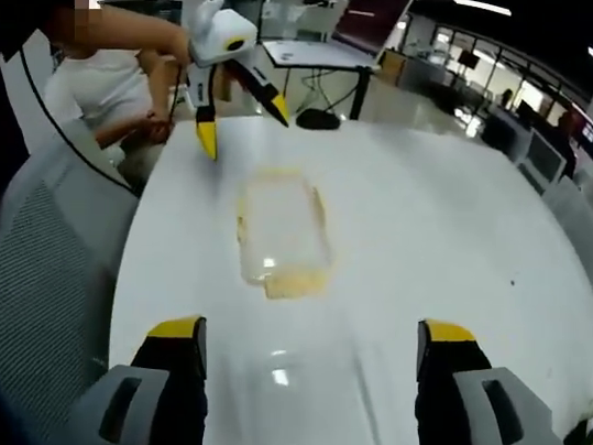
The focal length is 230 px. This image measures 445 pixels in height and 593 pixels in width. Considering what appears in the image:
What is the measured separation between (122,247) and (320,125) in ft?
1.466

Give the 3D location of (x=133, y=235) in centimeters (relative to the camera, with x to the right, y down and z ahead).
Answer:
(-22.3, 1.8, 26.2)

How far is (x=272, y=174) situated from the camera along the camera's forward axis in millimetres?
365

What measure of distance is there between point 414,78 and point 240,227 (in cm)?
522.2

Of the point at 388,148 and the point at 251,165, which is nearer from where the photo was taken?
the point at 251,165

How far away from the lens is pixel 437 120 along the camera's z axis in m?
2.922

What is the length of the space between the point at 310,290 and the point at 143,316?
0.625ft

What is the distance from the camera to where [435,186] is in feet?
1.325

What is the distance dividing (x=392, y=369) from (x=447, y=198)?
33.8cm

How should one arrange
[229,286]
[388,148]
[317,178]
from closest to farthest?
[229,286]
[317,178]
[388,148]

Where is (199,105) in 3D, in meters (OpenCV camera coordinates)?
(-0.124, -0.147, 0.249)

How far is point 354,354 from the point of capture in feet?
0.660

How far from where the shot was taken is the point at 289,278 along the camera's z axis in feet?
0.817

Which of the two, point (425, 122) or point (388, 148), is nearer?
point (388, 148)

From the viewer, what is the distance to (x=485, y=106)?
3234mm

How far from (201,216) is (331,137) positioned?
0.320 meters

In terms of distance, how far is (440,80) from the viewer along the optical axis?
357.5cm

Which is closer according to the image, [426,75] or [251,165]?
[251,165]

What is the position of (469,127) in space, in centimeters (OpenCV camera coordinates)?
(320.3, -178.4, 319.9)

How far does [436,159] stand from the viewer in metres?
0.484

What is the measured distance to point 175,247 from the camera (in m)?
0.260

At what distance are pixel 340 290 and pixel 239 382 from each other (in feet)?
0.480

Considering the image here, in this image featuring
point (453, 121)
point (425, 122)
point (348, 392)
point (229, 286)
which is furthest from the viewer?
point (453, 121)
